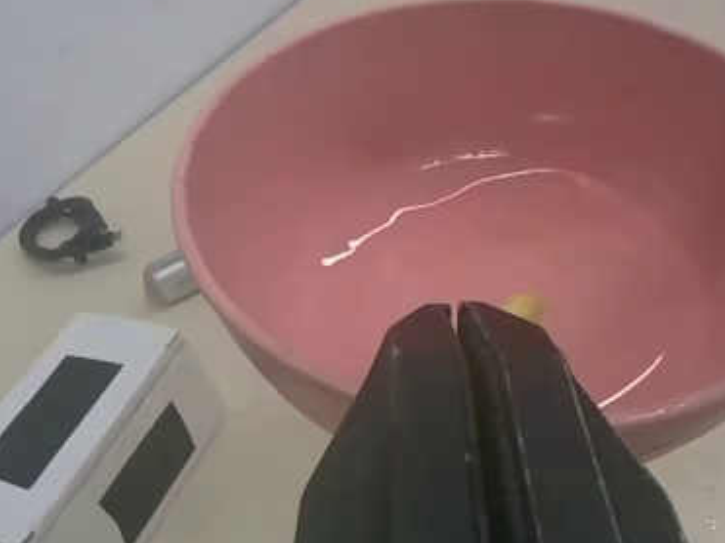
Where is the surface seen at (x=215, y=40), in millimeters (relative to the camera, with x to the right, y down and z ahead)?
(-122, -194, 653)

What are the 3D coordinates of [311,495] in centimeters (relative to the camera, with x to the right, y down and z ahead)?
(-0.4, 1.9, 6.7)

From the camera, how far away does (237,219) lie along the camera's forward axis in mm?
182

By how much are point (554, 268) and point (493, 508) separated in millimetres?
143

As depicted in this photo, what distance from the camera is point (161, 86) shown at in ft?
2.035

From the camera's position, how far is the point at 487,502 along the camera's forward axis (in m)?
0.064

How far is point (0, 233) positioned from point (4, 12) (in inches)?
5.78

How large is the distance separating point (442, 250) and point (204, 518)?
193 millimetres

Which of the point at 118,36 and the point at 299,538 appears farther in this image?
the point at 118,36

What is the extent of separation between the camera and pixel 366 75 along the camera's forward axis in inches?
8.20

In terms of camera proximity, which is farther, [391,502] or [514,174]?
[514,174]

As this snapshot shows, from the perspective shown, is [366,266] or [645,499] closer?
[645,499]

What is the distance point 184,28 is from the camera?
2.046 feet

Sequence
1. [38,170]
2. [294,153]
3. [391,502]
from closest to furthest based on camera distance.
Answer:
[391,502] < [294,153] < [38,170]

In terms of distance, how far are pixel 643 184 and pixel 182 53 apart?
50.1 centimetres

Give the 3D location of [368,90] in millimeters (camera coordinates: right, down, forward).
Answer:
(2, -49, 210)

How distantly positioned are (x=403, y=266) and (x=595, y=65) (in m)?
0.076

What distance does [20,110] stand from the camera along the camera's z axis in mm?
533

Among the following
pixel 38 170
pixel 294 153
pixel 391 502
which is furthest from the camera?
pixel 38 170

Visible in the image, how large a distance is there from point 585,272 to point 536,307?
19mm

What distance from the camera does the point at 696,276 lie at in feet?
0.606

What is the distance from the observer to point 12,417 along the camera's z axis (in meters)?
0.314

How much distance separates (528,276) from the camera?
0.651ft
